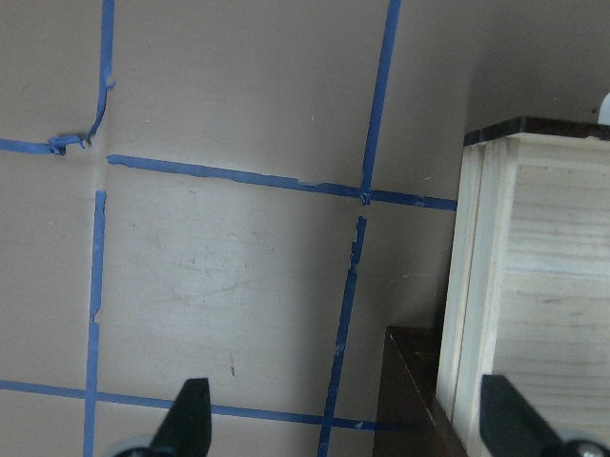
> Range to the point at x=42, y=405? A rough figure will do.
Approximately 44cm.
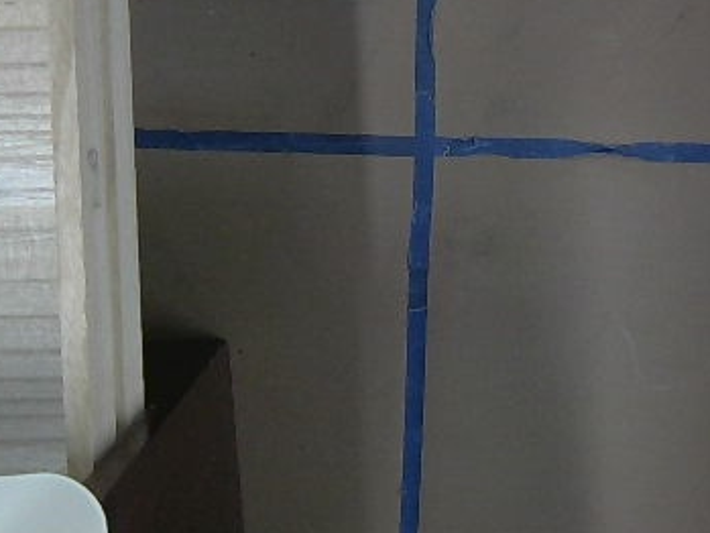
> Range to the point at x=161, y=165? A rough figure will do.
Approximately 48cm.
